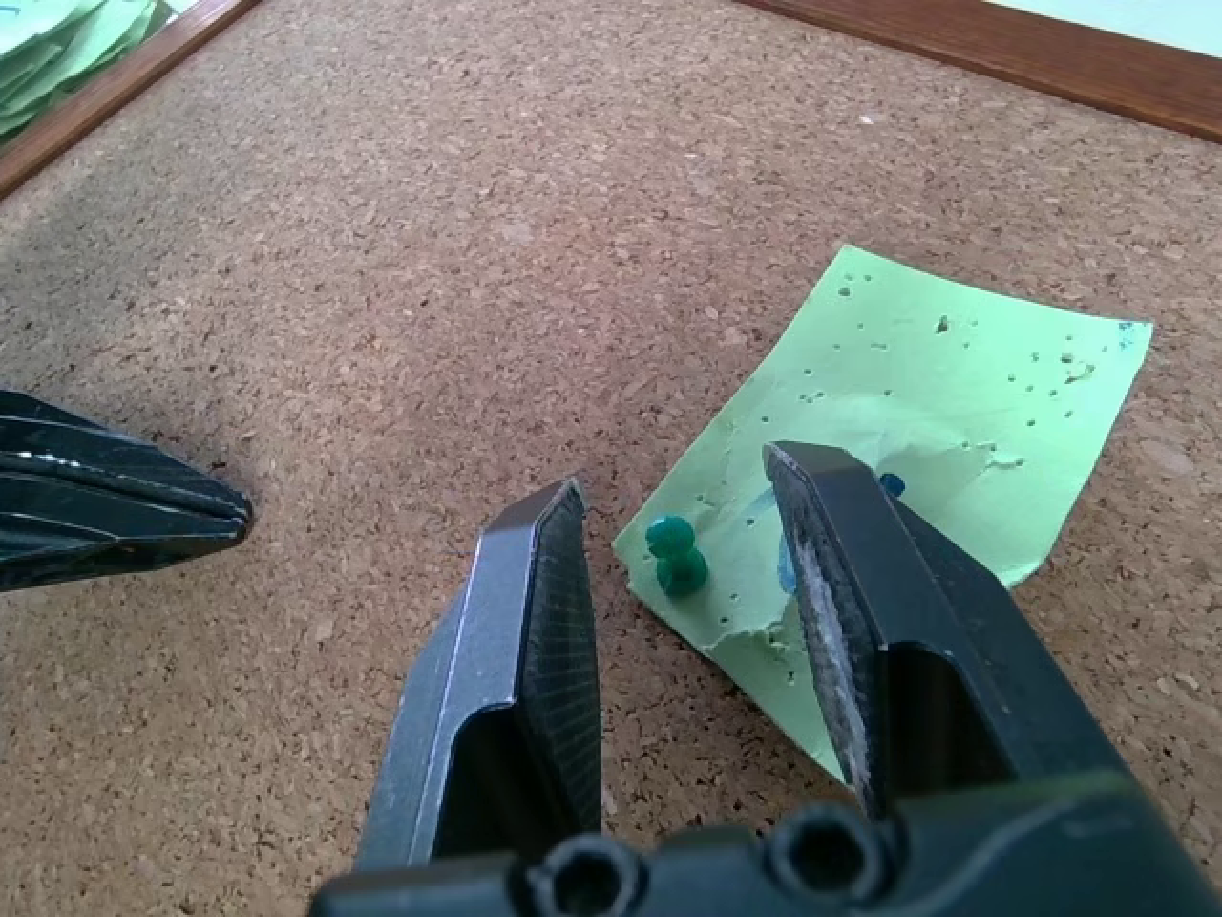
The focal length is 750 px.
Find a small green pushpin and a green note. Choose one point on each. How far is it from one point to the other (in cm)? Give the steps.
Small green pushpin: pixel (673, 556), depth ≈ 10.9 cm
Green note: pixel (934, 411), depth ≈ 11.9 cm
Offset in the image plane ≈ 4.8 cm
Depth offset = 11.9 - 10.9 = 1.0 cm
Distance = sqrt(offset in the image plane^2 + depth offset^2) = sqrt(4.8^2 + 1.0^2) = 4.9 cm
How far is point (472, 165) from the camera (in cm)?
17.3
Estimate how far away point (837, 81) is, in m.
0.161
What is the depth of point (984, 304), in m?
0.127
